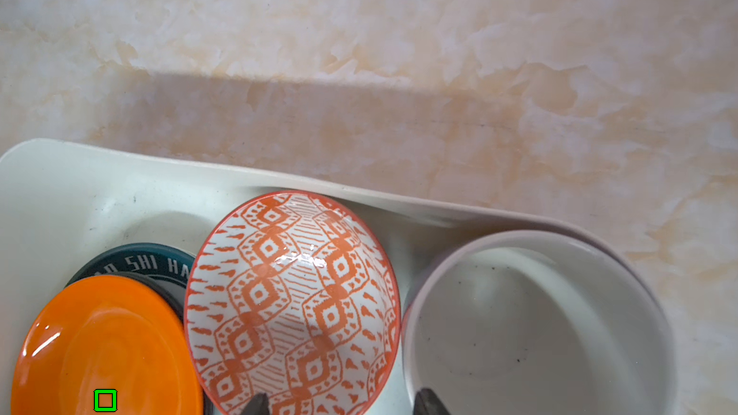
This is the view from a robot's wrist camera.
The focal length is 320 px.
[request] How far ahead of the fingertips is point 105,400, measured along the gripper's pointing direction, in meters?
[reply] 0.086 meters
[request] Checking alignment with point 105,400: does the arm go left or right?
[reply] left
